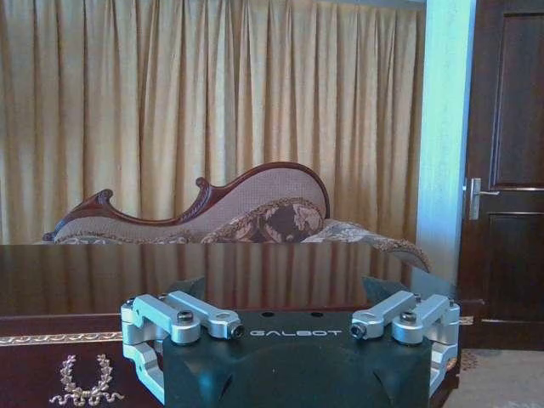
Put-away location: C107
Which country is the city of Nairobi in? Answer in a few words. Kenya
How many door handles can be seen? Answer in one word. One
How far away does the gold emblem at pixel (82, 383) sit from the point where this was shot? ~1.5 feet
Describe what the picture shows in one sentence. A robot gripper is in front of a glossy dark wooden surface, with a carved-frame seat, long yellowish curtains and a dark wooden door behind it.
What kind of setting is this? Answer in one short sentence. It is an indoor room with ornate, traditional furniture.
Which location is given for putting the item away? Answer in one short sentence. The put-away location is C107.
